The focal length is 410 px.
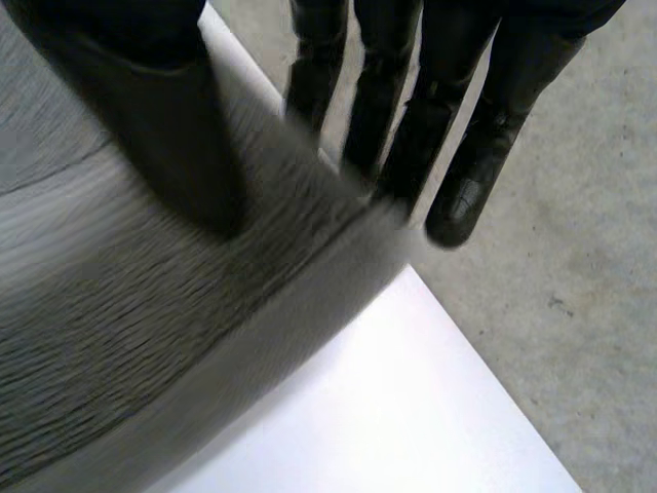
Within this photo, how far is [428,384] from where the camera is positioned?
0.35 metres

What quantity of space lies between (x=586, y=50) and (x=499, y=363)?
1.138ft

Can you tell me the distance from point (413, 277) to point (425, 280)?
33mm

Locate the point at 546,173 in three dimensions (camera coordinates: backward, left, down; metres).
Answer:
(-0.431, -0.238, -0.075)

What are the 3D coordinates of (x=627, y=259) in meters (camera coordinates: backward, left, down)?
(-0.406, -0.307, 0.016)

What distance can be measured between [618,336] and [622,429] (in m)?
0.10

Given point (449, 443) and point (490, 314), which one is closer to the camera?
point (449, 443)

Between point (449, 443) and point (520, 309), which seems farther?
point (520, 309)

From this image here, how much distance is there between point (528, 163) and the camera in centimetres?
43.8

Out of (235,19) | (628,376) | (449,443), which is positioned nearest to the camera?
(449,443)

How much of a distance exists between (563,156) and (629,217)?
88 mm

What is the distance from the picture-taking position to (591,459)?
44.2 centimetres

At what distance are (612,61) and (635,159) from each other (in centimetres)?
10.0

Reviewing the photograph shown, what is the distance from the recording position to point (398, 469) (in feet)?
0.84

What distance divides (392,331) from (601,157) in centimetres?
27.8

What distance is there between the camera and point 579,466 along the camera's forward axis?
1.470 ft

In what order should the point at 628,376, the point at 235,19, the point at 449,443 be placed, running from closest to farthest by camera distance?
1. the point at 449,443
2. the point at 628,376
3. the point at 235,19

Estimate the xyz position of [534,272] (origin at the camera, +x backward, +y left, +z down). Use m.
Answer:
(-0.448, -0.233, 0.033)

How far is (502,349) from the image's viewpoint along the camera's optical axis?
18.57 inches

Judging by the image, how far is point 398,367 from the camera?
13.13 inches

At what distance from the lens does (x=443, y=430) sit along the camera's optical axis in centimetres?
32.0

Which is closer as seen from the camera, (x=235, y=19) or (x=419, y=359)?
(x=419, y=359)

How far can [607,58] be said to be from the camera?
395 mm
